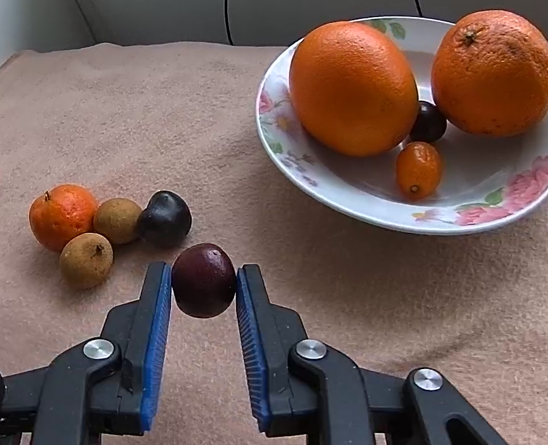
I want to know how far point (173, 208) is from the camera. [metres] The z-distance from the camera to point (173, 208) is 0.187 metres.
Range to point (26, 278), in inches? The distance between the lens and point (26, 278) is 7.6 inches.
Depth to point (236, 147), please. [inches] The depth of point (236, 147) is 9.0 inches.
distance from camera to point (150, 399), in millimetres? Point (150, 399) appears at a camera distance of 71 millimetres.
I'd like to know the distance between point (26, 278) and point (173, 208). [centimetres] The actual distance between point (26, 278) and point (173, 208) is close to 10.2 centimetres.
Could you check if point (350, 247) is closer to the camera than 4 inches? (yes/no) No
